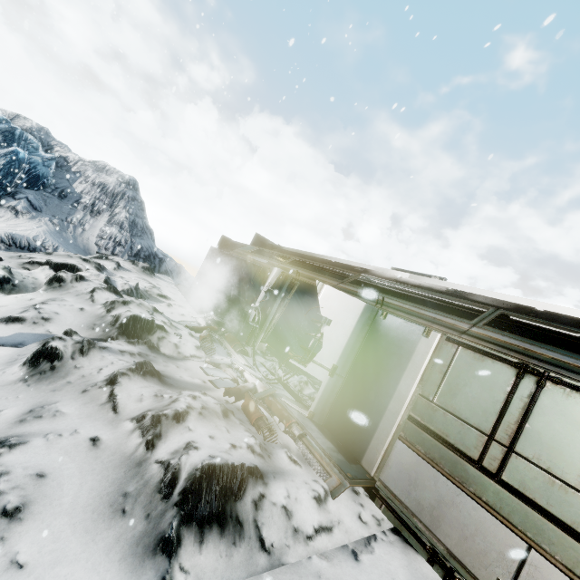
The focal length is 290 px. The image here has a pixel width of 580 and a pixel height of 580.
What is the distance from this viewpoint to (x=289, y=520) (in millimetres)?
3572

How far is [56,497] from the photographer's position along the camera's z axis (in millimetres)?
2863

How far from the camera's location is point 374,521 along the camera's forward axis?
4184 mm

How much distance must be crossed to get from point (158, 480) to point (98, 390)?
190cm

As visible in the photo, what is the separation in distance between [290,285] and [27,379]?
21.5 feet

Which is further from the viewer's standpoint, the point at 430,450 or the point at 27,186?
the point at 27,186

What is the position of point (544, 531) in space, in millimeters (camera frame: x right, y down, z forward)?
(2750, 2612, 3137)

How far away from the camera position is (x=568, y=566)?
115 inches

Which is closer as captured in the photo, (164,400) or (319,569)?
(319,569)

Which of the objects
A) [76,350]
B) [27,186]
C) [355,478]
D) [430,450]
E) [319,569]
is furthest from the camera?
[27,186]

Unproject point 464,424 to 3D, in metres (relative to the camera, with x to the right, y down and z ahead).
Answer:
(2.44, 1.89, 4.06)

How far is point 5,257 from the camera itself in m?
9.70

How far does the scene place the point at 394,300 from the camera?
6512mm

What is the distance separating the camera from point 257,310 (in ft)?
31.9

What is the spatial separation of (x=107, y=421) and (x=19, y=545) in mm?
1436

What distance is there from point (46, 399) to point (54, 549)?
2.19 metres

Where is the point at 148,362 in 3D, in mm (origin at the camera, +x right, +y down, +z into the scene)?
(-2482, 1276, 5074)

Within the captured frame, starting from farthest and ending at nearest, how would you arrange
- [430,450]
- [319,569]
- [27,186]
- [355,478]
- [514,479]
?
[27,186], [355,478], [430,450], [514,479], [319,569]

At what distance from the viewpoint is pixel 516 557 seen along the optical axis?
3.22m

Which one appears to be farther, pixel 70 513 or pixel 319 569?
pixel 319 569

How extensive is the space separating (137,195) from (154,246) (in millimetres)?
3425

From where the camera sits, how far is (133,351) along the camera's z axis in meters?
5.81

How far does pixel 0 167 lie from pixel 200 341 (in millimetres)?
14316
